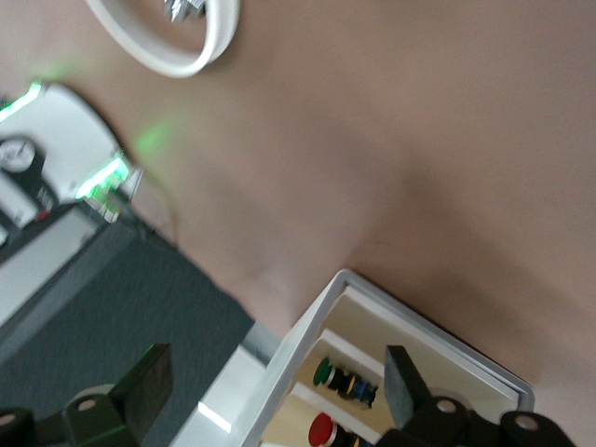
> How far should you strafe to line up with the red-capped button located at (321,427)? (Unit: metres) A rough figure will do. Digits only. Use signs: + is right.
0.03
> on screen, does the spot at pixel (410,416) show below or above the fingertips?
below
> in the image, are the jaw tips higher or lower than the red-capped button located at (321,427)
higher
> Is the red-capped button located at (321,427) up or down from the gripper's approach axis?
down
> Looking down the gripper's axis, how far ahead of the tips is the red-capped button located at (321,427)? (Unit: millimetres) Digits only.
221
